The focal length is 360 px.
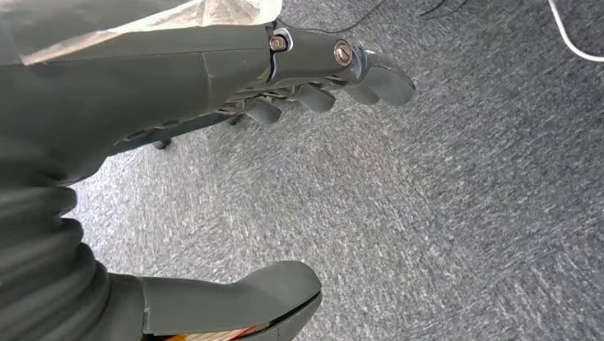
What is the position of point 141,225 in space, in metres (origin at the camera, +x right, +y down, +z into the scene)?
(-0.498, 0.172, 1.117)

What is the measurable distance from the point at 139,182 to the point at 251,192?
51.0 cm

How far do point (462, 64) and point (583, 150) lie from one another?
29.3cm

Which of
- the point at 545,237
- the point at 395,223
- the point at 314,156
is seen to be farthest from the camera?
the point at 314,156

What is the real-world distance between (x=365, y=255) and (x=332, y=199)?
0.152 metres

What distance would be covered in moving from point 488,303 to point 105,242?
44.49 inches

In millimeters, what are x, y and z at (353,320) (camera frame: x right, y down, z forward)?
(96, 279, 651)

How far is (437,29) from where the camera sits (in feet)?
2.696

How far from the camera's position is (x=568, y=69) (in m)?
0.628

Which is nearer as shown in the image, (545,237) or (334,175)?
(545,237)

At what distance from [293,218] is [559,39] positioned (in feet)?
2.110

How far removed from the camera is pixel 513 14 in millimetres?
732

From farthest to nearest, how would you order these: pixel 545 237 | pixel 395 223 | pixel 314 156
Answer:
pixel 314 156, pixel 395 223, pixel 545 237

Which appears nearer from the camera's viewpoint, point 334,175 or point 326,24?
point 334,175

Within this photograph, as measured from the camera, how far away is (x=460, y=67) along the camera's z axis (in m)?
0.748

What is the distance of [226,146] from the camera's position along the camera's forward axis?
3.436ft

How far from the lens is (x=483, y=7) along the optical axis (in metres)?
0.779

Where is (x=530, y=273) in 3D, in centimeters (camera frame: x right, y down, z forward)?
(35.7, 16.1, 53.5)

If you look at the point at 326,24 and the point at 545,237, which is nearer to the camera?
the point at 545,237

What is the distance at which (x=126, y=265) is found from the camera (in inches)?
42.41

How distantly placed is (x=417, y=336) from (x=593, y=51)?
1.948ft

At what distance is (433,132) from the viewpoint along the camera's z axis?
0.720 m

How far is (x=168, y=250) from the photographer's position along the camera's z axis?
1.005m
